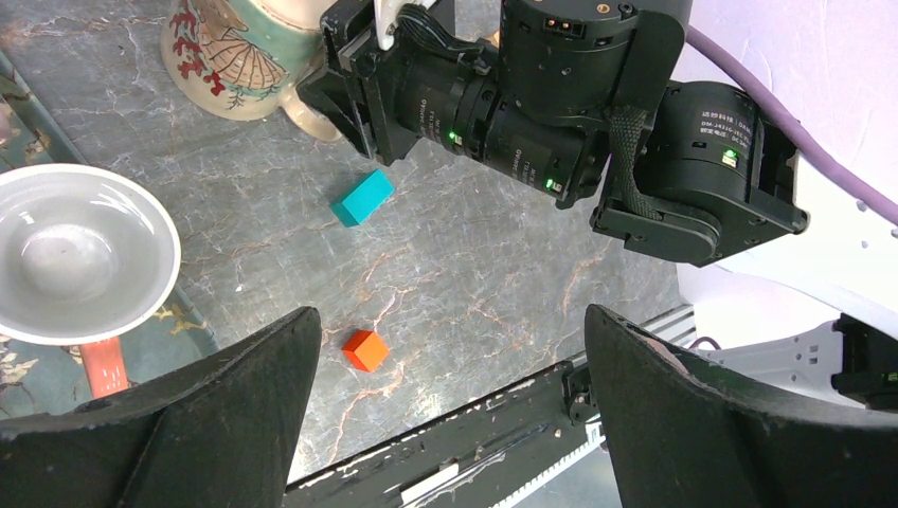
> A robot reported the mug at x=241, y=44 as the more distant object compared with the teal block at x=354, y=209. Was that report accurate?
no
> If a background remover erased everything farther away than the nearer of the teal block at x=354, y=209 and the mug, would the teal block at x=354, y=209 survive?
no
